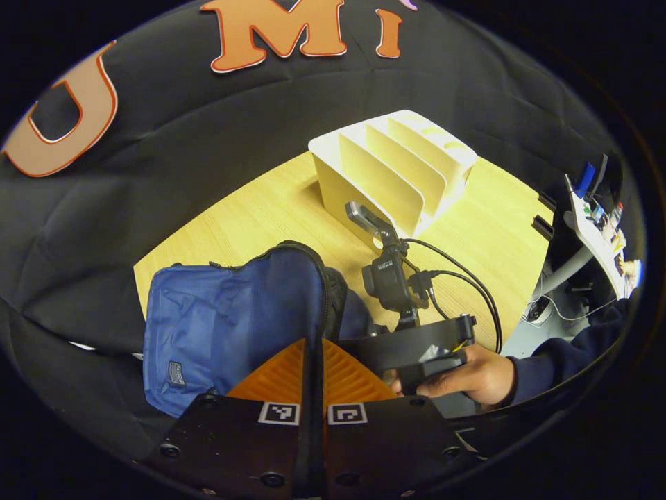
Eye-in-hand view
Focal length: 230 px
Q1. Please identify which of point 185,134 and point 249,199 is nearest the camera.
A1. point 185,134

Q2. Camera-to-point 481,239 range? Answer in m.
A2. 0.450 m

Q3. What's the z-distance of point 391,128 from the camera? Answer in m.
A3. 0.457 m

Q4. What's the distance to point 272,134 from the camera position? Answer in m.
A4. 0.498 m

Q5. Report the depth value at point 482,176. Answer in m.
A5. 0.572 m

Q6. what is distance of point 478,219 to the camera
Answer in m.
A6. 0.483 m

